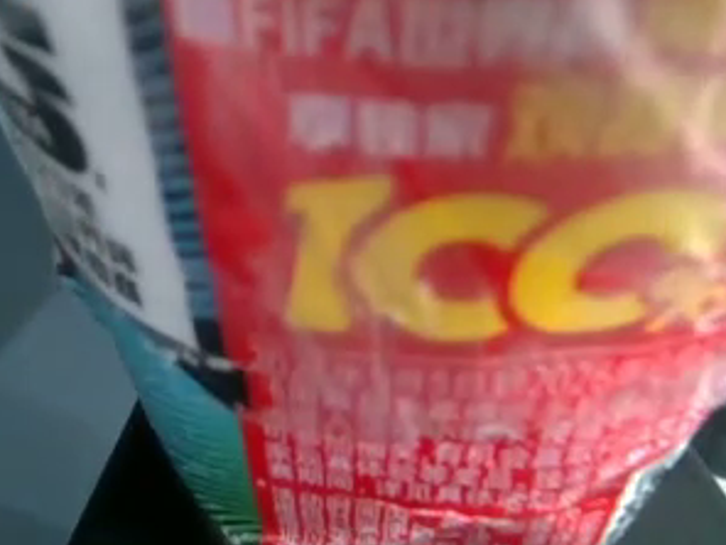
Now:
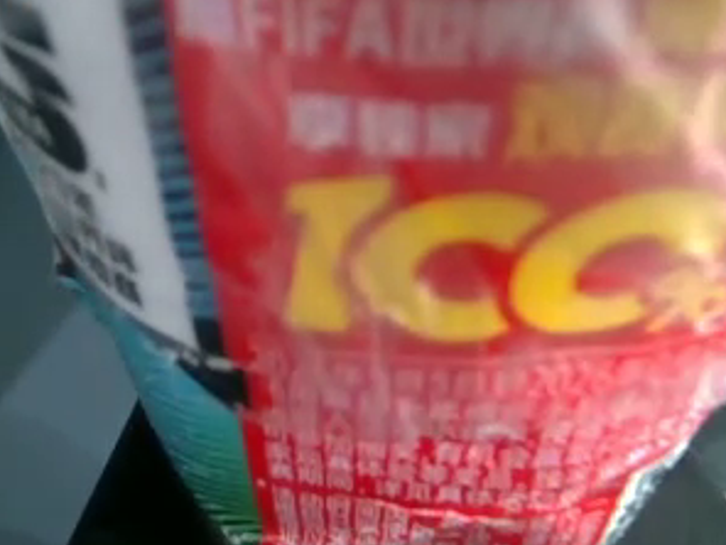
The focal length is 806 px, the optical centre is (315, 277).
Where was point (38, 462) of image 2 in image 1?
[36, 411]
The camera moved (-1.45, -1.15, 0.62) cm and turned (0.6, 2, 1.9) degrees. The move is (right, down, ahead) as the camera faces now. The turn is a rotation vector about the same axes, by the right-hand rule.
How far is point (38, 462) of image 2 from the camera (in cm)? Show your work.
Same point in image 1: (36, 411)
Lens distortion: small
Without the rotation = (36, 411) rotated by (-0.6, -2, -1.9) degrees = (8, 431)
Shift in y = 431 − 462 = -31 px
Pixels from centre = 431 − 277 = 154 px
Depth = (focal length × move down − pixels from centre × move ahead) ÷ shift = (806 × (-1.15) − 154 × 0.62) ÷ (-31) = (-926.9 − 95.48) ÷ (-31) = -1022.38 ÷ (-31) = 33.0 cm
